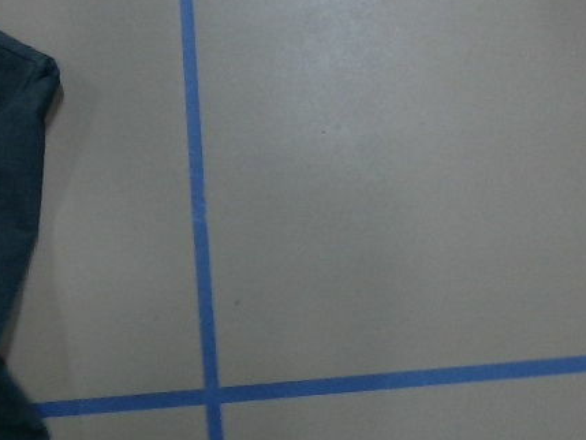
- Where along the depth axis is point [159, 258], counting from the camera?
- 421 mm
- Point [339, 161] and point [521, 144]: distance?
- 119 mm
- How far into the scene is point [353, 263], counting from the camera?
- 416 mm
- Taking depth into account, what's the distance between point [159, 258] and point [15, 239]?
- 102 mm
